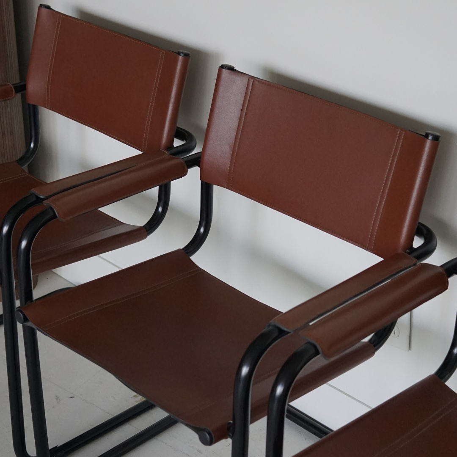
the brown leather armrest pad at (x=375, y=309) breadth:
0.06 metres
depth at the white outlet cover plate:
2.24 metres
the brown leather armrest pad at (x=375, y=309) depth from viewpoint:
1.72 metres
